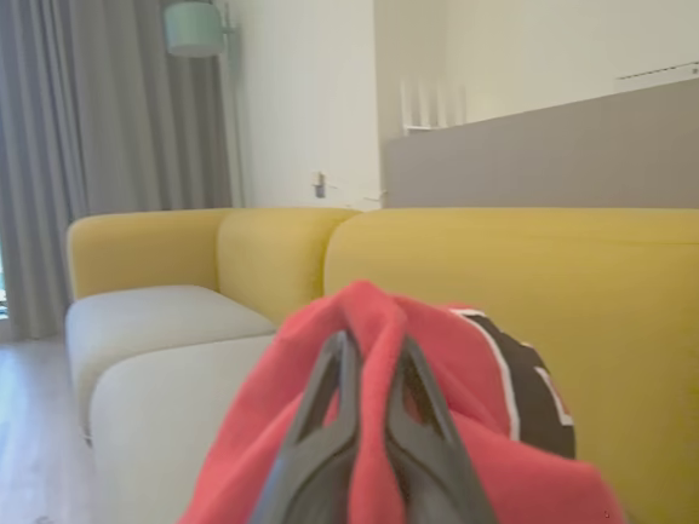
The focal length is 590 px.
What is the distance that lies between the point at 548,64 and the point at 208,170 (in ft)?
7.754

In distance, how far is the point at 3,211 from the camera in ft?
10.266

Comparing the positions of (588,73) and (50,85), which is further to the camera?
(50,85)

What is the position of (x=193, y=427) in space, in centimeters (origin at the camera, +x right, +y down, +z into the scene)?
(-25.0, 26.6, 93.9)

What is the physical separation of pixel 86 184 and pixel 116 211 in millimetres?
205

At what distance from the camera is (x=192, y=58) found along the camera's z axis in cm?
348.8

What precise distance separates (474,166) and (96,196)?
2468 mm

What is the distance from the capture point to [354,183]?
209.6cm

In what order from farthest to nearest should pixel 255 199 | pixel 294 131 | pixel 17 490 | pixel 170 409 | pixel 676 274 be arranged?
pixel 255 199 → pixel 294 131 → pixel 17 490 → pixel 170 409 → pixel 676 274

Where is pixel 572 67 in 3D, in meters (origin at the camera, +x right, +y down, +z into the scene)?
(0.582, -0.509, 1.556)

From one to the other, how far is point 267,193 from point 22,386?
1.386 metres

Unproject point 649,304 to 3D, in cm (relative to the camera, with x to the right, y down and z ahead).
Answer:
(37.3, 5.2, 71.8)

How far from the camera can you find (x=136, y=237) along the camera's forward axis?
2.573 meters

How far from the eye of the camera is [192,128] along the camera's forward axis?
350.3 cm

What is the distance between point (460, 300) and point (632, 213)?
1.051 feet

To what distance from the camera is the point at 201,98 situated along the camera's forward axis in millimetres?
3521

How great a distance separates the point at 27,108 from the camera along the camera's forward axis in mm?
3147

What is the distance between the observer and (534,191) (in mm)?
1330

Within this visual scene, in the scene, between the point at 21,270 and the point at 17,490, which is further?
the point at 21,270

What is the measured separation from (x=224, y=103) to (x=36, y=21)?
1.023 m

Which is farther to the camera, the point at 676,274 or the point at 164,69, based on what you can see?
the point at 164,69

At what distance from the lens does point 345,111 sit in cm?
209.9

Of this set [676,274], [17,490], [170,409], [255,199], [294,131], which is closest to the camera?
[676,274]
